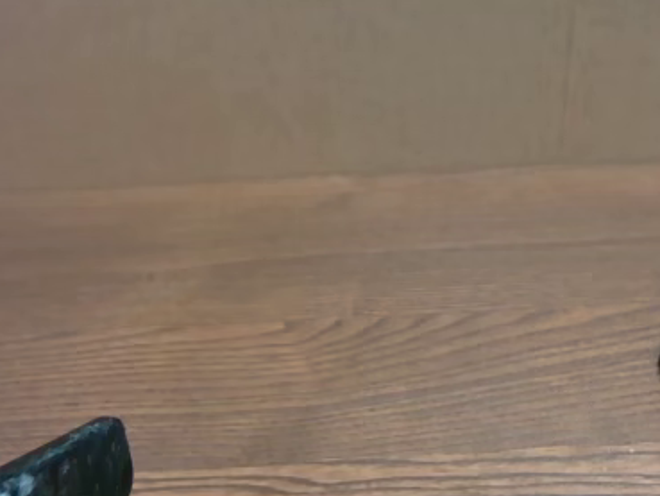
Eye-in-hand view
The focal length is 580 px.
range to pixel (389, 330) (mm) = 391
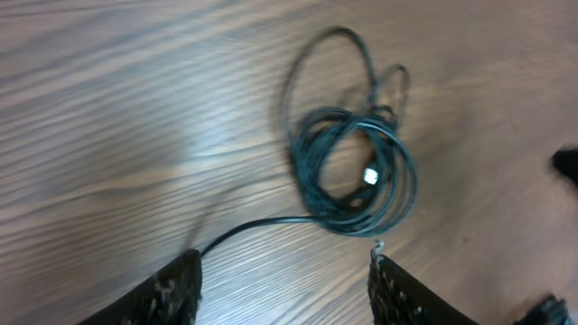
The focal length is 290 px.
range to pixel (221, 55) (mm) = 247
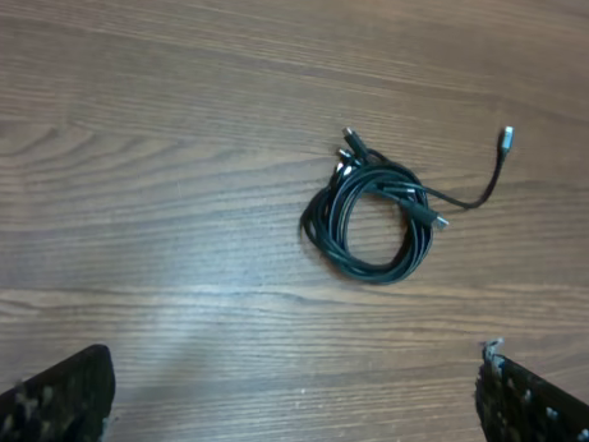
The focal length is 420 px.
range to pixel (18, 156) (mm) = 308
